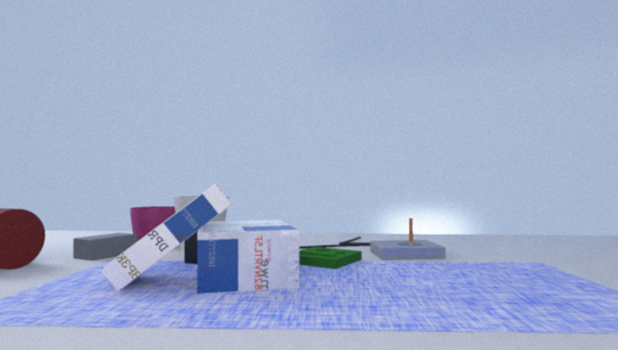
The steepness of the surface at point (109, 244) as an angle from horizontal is 90°.
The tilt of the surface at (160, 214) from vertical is 4°.
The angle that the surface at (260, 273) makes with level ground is 90°.
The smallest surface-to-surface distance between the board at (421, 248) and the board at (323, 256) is 24 millimeters.
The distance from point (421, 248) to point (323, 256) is 127 millimeters.
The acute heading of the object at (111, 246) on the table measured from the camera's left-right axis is 62°.
